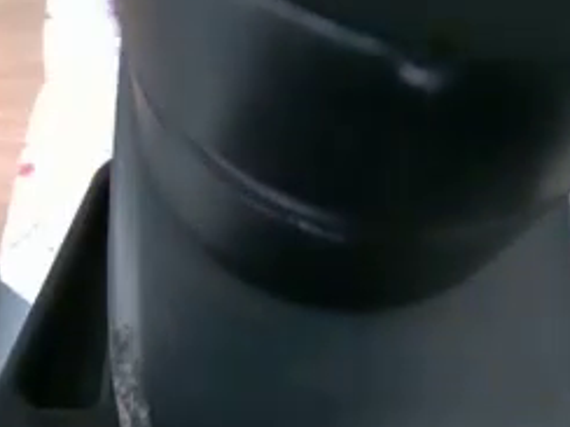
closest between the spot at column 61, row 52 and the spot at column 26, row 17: spot at column 61, row 52
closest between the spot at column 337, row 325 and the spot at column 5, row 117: spot at column 337, row 325
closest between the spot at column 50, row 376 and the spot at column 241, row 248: spot at column 241, row 248
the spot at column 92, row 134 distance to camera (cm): 45.1
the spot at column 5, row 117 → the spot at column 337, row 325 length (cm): 65.6
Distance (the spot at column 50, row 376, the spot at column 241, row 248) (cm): 3.7
